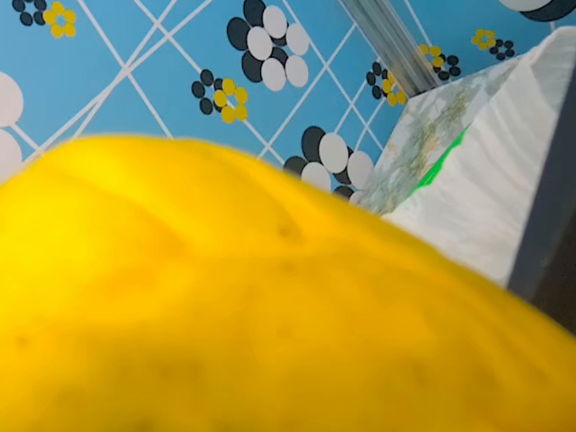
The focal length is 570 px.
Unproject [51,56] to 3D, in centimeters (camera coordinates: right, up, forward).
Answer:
(-26.0, 16.2, 60.6)

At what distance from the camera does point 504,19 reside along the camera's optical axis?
0.869m

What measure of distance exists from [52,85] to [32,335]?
61.3 cm

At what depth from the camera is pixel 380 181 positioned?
0.823 m

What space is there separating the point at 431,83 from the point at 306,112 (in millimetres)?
226

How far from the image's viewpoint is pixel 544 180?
92mm

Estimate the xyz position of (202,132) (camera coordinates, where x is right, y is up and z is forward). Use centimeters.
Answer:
(-11.2, 9.5, 72.0)

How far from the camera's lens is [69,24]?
62.4 cm

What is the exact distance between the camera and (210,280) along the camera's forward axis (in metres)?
0.060

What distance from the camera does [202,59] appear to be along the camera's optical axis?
2.407 ft

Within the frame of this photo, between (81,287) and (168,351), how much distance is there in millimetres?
11

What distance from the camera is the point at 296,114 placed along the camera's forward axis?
32.44 inches

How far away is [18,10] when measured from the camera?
589 mm

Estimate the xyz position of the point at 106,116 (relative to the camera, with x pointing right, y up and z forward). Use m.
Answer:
(-0.210, 0.106, 0.639)

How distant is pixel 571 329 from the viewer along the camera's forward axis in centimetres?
8.7
